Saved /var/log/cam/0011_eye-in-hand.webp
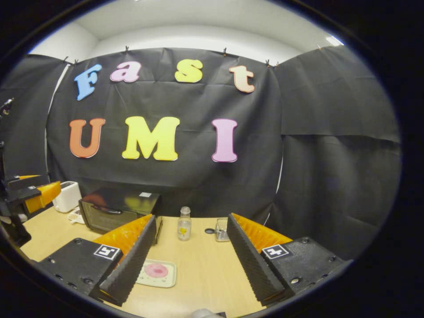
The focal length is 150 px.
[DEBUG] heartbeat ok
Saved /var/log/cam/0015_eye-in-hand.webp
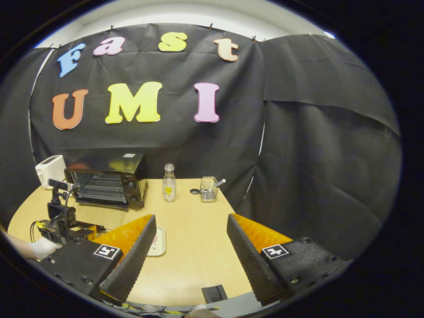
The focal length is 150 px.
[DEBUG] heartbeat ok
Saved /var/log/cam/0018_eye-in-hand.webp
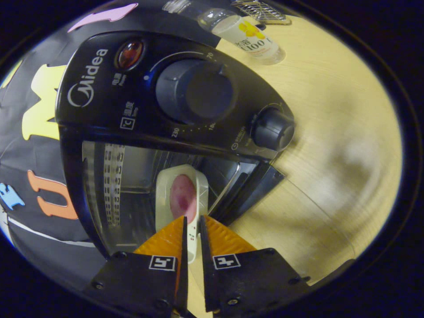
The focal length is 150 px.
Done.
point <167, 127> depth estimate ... 7 cm.
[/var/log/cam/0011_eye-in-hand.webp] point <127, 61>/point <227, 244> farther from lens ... Point <127, 61>.
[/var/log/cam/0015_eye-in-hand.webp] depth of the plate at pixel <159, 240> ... 37 cm.
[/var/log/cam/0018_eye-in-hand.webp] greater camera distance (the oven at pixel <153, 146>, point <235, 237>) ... Point <235, 237>.
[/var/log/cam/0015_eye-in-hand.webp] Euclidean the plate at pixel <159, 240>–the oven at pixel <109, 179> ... 49 cm.
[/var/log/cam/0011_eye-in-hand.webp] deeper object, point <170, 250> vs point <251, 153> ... Point <251, 153>.
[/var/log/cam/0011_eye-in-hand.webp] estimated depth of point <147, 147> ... 81 cm.
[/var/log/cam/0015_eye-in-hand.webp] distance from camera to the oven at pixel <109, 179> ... 60 cm.
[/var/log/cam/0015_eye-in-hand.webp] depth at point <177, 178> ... 92 cm.
